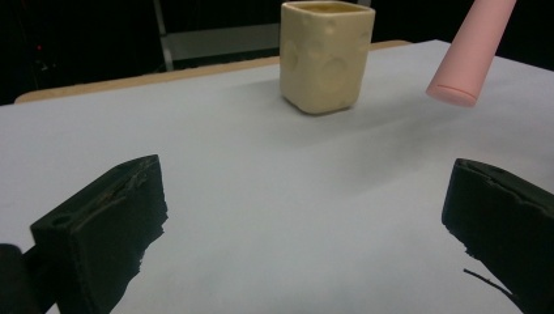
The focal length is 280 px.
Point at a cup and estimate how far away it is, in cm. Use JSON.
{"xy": [325, 26], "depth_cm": 27.5}
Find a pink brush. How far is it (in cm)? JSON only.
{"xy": [455, 88], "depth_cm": 17.0}
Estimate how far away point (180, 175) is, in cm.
24.6
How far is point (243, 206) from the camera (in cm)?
21.9
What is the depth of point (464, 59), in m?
0.177
